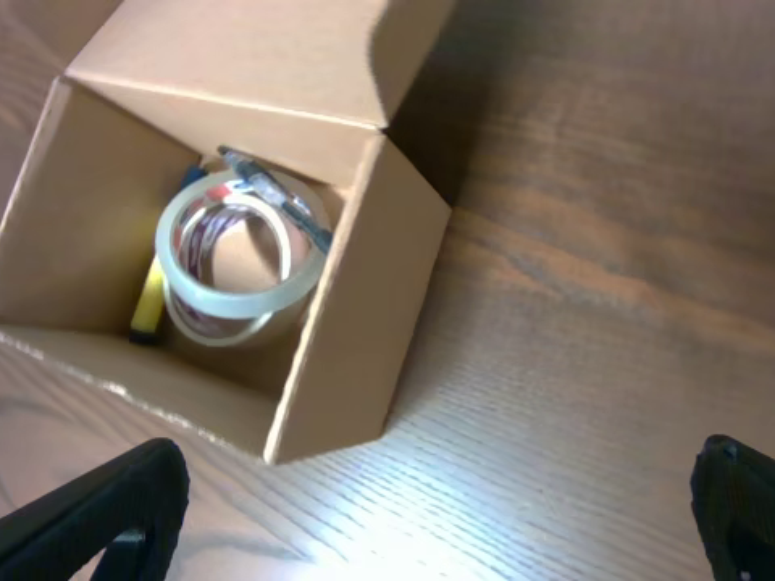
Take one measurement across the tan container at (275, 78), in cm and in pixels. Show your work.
Real size: about 21.2 cm
Opposite edges: (40, 124), (435, 256)
Size in pixels = sqrt((435 - 40)^2 + (256 - 124)^2) = 416 px
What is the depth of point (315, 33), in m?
0.235
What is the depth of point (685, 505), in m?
0.234
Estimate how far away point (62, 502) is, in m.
0.070
